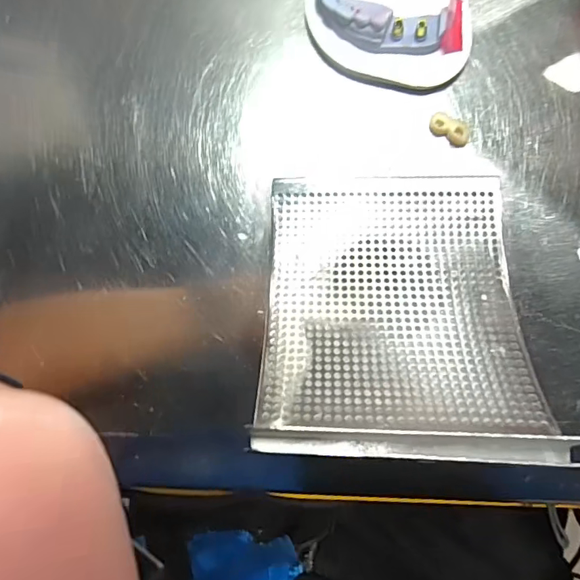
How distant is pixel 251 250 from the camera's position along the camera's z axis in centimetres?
21.0

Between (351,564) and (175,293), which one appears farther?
(351,564)

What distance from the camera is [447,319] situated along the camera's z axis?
18.2 centimetres

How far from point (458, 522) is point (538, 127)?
335 mm

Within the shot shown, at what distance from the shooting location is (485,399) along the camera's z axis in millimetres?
161

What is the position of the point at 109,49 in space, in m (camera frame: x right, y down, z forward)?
(-0.087, -0.116, 0.208)

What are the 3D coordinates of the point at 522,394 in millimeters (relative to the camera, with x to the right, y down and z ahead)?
(80, 35, 162)

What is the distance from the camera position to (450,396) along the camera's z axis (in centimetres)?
16.3

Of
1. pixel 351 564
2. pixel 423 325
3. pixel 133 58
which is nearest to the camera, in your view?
pixel 423 325

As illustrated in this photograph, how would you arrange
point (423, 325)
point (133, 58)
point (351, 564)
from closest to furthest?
point (423, 325), point (133, 58), point (351, 564)

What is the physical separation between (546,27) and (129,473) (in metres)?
0.275

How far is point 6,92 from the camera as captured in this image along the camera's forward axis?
213mm

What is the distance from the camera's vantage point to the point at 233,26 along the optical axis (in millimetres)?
202

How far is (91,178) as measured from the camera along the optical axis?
21.3 centimetres

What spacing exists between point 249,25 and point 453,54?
3.67 inches

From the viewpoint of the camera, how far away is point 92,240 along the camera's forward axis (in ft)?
0.707

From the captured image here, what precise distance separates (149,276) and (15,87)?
0.115m

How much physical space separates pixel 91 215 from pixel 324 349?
0.419 feet

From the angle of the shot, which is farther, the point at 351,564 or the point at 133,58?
the point at 351,564

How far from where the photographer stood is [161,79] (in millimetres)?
206

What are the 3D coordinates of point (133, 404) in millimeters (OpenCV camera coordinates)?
(-74, 53, 220)

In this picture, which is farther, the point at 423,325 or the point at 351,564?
the point at 351,564
